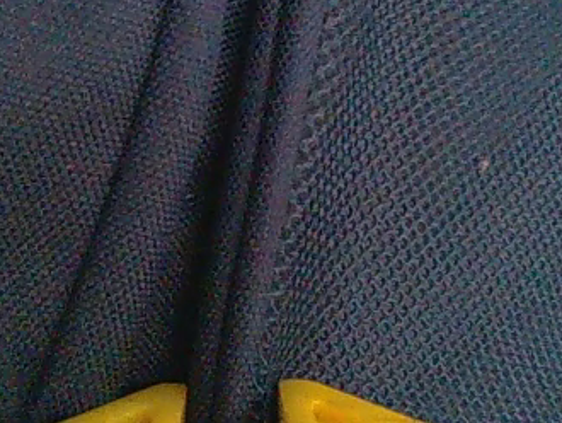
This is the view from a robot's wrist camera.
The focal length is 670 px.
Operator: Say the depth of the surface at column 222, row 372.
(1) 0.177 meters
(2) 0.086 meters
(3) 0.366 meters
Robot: 2
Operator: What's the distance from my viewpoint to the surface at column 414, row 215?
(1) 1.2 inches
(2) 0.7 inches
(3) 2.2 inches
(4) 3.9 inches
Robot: 4
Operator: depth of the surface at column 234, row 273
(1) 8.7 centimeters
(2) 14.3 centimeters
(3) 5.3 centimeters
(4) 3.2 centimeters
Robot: 1
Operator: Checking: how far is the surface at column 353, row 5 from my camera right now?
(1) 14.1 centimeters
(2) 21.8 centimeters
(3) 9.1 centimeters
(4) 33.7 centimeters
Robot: 3
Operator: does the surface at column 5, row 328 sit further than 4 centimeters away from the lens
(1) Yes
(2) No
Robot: 1
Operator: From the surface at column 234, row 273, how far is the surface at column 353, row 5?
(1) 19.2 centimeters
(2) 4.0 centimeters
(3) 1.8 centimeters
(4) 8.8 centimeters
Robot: 2
